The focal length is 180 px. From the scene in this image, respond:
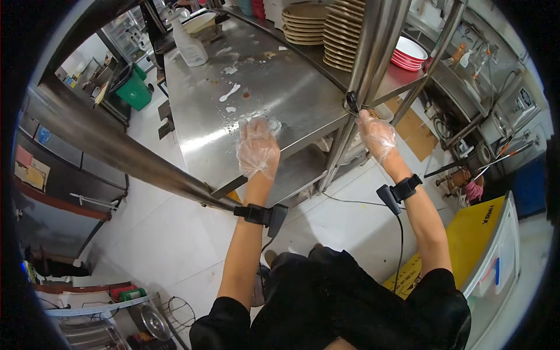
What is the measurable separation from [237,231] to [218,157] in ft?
0.625

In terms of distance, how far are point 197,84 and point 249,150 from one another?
1.284 feet

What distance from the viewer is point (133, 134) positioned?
1.769 m

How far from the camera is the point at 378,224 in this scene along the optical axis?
1.346m

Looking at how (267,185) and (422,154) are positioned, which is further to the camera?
(422,154)

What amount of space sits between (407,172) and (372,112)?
2.252 ft

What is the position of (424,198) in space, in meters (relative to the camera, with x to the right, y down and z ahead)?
(0.268, 0.034, 0.266)

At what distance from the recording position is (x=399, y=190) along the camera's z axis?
31.3cm

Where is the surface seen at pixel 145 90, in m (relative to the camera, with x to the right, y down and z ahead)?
(-1.915, -1.234, 1.673)

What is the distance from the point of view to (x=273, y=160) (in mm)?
364

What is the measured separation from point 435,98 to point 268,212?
7.514ft

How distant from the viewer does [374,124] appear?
1.114 ft

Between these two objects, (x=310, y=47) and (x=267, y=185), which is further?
(x=310, y=47)

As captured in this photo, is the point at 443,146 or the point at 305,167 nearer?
the point at 305,167

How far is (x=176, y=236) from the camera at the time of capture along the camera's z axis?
1.401m

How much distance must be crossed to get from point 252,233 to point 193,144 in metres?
0.289

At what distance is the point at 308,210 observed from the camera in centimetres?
133.2

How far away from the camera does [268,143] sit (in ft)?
1.189

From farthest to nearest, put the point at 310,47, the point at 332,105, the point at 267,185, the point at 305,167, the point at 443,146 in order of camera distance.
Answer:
the point at 443,146 → the point at 305,167 → the point at 310,47 → the point at 332,105 → the point at 267,185

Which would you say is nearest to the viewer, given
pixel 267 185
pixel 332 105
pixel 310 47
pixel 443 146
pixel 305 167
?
pixel 267 185

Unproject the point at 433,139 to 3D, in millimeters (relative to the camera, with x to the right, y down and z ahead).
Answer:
(1652, -457, 1433)

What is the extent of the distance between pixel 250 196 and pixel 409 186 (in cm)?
31.9

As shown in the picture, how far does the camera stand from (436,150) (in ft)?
4.611
